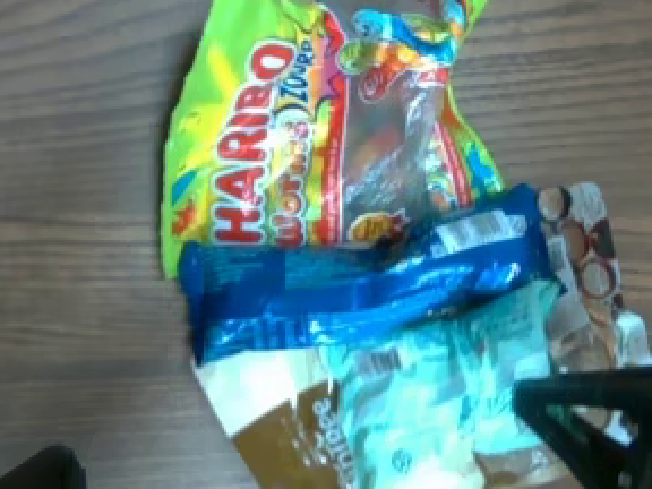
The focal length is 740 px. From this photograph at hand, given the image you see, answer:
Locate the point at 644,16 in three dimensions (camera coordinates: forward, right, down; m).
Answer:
(0.418, 0.185, -0.132)

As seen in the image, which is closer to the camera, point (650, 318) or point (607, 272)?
point (607, 272)

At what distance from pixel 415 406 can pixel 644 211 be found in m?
0.192

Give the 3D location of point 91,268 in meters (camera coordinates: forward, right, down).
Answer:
(0.365, -0.115, 0.012)

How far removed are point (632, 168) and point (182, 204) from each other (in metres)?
0.258

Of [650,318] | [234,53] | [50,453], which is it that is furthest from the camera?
[650,318]

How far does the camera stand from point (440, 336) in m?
0.347

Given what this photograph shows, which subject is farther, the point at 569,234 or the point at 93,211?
the point at 569,234

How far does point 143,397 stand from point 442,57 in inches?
8.75

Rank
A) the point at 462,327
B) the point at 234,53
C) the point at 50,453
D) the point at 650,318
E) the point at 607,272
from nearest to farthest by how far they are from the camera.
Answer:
the point at 50,453 < the point at 234,53 < the point at 462,327 < the point at 607,272 < the point at 650,318

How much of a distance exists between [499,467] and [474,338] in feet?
0.232

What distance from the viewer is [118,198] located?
36.5 centimetres

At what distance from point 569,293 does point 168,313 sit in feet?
0.682

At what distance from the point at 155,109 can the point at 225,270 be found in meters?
0.089

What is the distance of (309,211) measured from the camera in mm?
354

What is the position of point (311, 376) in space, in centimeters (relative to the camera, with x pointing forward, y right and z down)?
(36.1, -0.7, 6.4)

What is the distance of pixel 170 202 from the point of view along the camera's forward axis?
0.353m

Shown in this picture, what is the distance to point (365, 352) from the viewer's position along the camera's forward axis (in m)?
0.353

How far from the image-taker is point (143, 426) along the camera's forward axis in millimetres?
374

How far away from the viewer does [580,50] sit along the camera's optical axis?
1.347ft

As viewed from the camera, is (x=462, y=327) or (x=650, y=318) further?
(x=650, y=318)

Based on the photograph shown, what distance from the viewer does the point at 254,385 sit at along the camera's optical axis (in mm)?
358

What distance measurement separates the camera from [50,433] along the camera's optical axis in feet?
1.200
